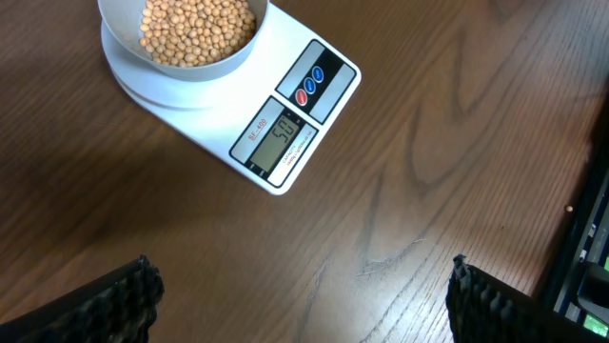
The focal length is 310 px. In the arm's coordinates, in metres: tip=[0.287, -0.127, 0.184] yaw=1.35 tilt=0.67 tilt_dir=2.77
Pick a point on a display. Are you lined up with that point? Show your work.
Display: pixel (280, 136)
Going straight down, the gripper lands at: (279, 252)
Gap right in the picture ≈ -0.003 m
Gap up in the picture ≈ 0.102 m
Picture right, in the arm's axes = (cos(yaw), sin(yaw)) = (cos(1.35), sin(1.35)) = (0.219, 0.976)
Picture up, in the arm's axes = (-sin(yaw), cos(yaw)) = (-0.976, 0.219)
Move = gap right * picture right + gap up * picture up = -0.003 * (0.219, 0.976) + 0.102 * (-0.976, 0.219) = (-0.100, 0.019) m
Target = tip + move = (0.287, -0.127) + (-0.100, 0.019) = (0.187, -0.108) m
Length of the move = sqrt((-0.100)^2 + 0.019^2) = 0.102 m
Lined up (within 0.02 m)? 0.102 >= 0.02, so no
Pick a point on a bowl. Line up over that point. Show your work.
Bowl: pixel (124, 14)
Going straight down, the gripper lands at: (279, 252)
Gap right in the picture ≈ -0.125 m
Gap up in the picture ≈ 0.175 m
Picture right, in the arm's axes = (cos(yaw), sin(yaw)) = (cos(1.35), sin(1.35)) = (0.219, 0.976)
Picture up, in the arm's axes = (-sin(yaw), cos(yaw)) = (-0.976, 0.219)
Move = gap right * picture right + gap up * picture up = -0.125 * (0.219, 0.976) + 0.175 * (-0.976, 0.219) = (-0.198, -0.084) m
Target = tip + move = (0.287, -0.127) + (-0.198, -0.084) = (0.089, -0.211) m
Length of the move = sqrt((-0.198)^2 + (-0.084)^2) = 0.215 m
Lined up to begin with (within 0.02 m)? 0.215 >= 0.02, so no
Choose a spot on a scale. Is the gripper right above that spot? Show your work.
Scale: pixel (257, 114)
Going straight down, the gripper lands at: (279, 252)
Gap right in the picture ≈ -0.025 m
Gap up in the picture ≈ 0.120 m
Picture right, in the arm's axes = (cos(yaw), sin(yaw)) = (cos(1.35), sin(1.35)) = (0.219, 0.976)
Picture up, in the arm's axes = (-sin(yaw), cos(yaw)) = (-0.976, 0.219)
Move = gap right * picture right + gap up * picture up = -0.025 * (0.219, 0.976) + 0.120 * (-0.976, 0.219) = (-0.123, 0.002) m
Target = tip + move = (0.287, -0.127) + (-0.123, 0.002) = (0.164, -0.125) m
Length of the move = sqrt((-0.123)^2 + 0.002^2) = 0.123 m
Lined up (within 0.02 m)? 0.123 >= 0.02, so no
